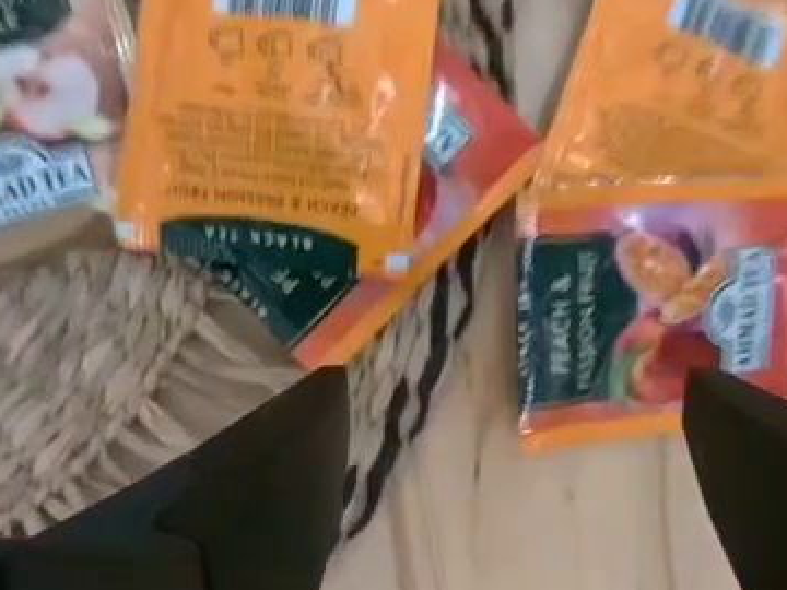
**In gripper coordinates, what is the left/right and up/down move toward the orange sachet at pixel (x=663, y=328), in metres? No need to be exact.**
right 0.04 and down 0.02

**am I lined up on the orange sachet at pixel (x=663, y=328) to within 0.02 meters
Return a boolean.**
false

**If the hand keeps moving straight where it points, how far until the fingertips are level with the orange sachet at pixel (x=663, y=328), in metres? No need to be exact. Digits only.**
0.06

